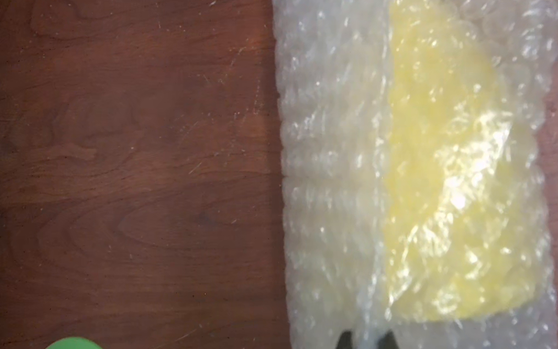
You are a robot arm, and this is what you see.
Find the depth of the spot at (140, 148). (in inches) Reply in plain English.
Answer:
Estimated at 9.8 inches.
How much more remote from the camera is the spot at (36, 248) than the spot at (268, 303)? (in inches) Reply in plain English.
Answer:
The spot at (36, 248) sits 2.9 inches further back.
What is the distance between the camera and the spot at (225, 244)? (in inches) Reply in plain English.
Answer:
Estimated at 8.9 inches.
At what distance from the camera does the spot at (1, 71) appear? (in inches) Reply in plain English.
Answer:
The camera is 11.7 inches from the spot at (1, 71).
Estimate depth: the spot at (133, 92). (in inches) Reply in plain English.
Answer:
It's roughly 9.8 inches from the lens.
